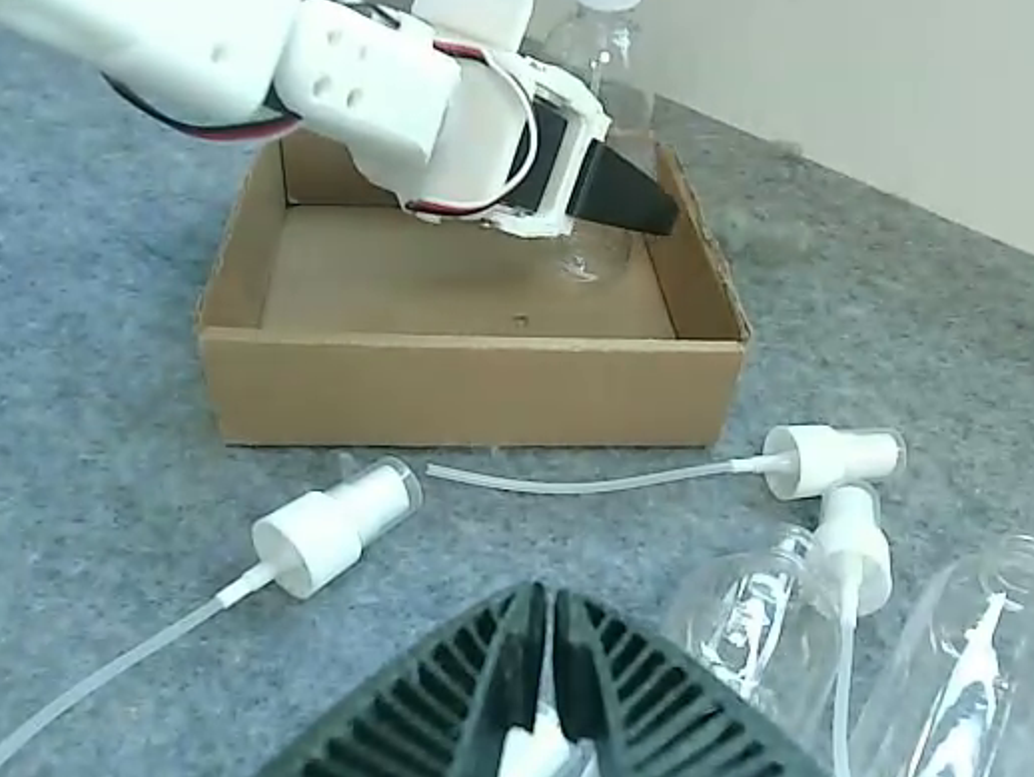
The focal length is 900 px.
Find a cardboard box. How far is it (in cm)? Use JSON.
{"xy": [408, 358], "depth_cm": 24.6}
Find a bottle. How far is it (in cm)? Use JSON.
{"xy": [959, 744], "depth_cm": 22.5}
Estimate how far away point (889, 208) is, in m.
0.438
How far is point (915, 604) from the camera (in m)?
0.256
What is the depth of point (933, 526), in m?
0.281
